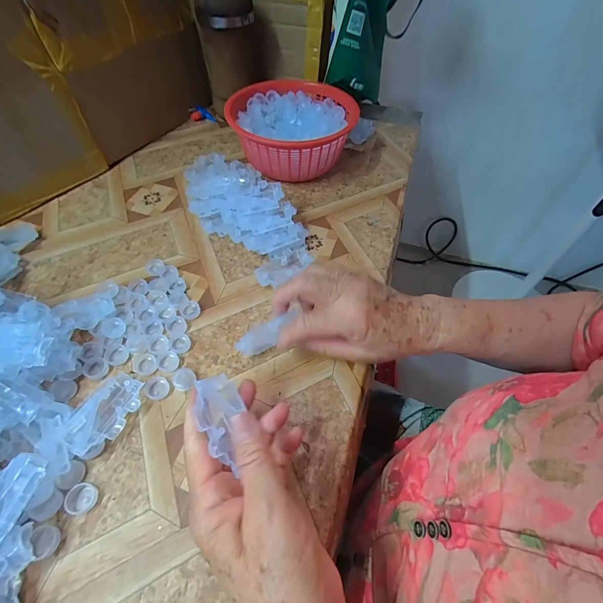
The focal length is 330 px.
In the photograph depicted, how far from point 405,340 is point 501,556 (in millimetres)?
148

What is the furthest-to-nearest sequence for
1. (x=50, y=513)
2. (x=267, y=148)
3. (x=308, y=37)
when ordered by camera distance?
(x=308, y=37) → (x=267, y=148) → (x=50, y=513)

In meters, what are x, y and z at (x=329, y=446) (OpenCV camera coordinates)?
(0.024, 0.123, 0.279)

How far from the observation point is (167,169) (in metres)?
0.518

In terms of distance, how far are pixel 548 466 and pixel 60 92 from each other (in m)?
0.621

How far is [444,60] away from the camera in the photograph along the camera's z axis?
2.986ft

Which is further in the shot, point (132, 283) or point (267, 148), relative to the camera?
point (267, 148)

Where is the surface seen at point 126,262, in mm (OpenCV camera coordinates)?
(-212, -47, 395)

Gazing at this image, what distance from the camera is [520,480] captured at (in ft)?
0.661

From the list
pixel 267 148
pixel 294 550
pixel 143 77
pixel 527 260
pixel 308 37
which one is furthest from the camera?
pixel 527 260

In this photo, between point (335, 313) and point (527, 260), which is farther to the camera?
point (527, 260)

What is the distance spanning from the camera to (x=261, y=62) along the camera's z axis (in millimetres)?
585

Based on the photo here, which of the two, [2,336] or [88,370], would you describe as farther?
[88,370]

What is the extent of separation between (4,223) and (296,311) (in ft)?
1.365

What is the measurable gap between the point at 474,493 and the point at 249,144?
1.510ft

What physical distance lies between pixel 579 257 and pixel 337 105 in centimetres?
122.8

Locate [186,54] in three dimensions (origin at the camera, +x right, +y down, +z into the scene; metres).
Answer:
(-0.203, -0.437, 0.577)

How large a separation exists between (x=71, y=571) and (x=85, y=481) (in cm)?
5.6

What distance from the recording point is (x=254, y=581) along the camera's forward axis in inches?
6.15

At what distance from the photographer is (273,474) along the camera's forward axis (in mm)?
180

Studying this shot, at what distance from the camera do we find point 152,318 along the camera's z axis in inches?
13.64

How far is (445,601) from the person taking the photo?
0.194 m

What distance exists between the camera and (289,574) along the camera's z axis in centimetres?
15.5
